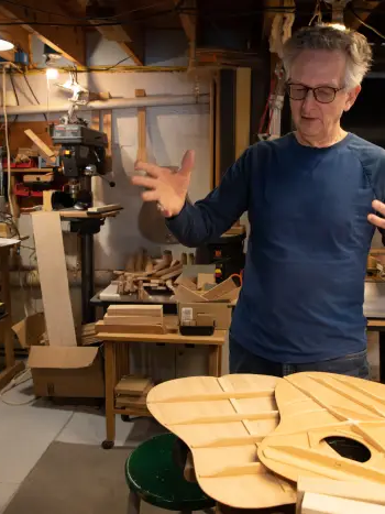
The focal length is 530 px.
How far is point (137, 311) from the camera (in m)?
2.730
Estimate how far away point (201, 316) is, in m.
2.672
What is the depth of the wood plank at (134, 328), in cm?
268.2
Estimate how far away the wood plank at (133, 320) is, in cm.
268.8
